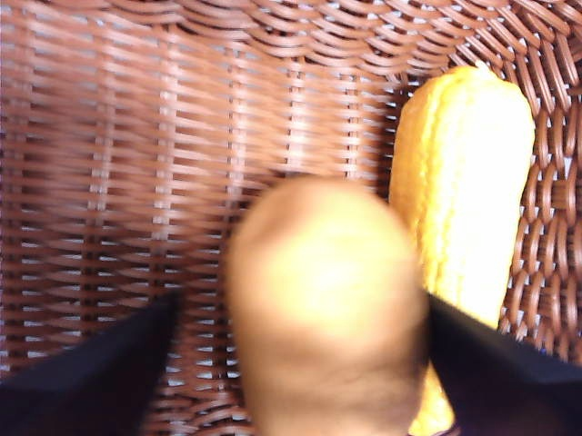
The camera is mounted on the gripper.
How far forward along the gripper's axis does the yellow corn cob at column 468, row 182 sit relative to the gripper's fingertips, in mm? 6mm
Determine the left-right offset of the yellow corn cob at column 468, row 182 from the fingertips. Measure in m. right: 0.051m
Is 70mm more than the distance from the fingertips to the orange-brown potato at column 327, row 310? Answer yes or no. yes
